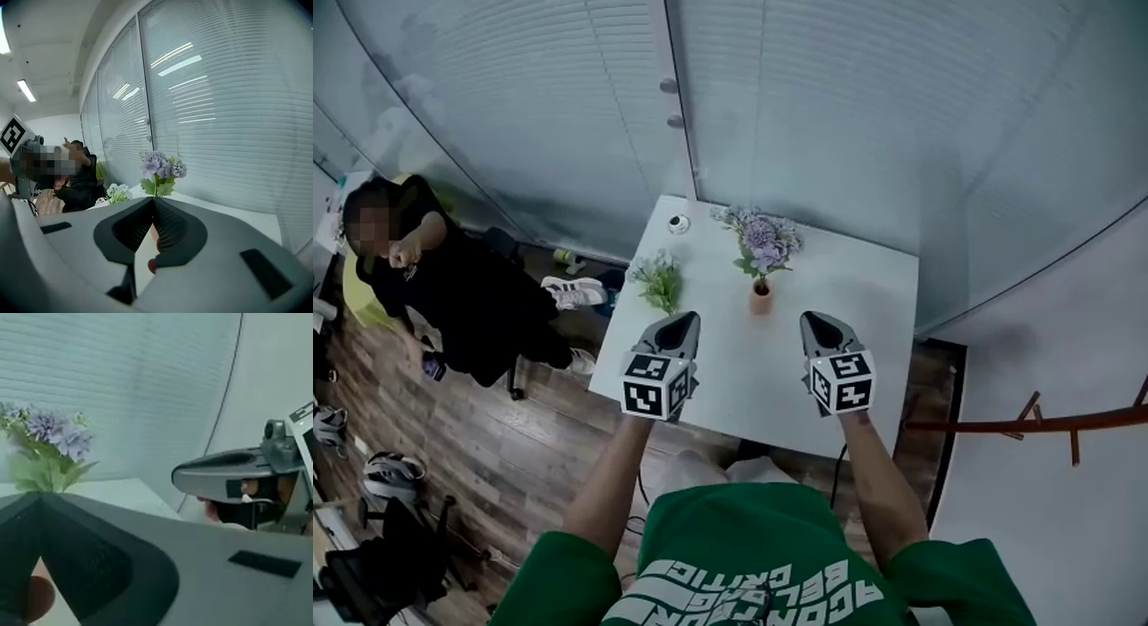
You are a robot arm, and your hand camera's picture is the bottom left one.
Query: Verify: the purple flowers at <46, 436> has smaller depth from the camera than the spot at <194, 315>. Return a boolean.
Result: True
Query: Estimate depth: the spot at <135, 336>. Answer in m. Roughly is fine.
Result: Approximately 0.55 meters.
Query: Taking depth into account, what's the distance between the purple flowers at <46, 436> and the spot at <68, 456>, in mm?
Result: ~40 millimeters
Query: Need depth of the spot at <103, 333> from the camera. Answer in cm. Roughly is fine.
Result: Approximately 48 centimeters.
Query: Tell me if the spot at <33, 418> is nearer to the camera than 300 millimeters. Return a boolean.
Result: True
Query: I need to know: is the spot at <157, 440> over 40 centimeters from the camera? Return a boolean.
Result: True
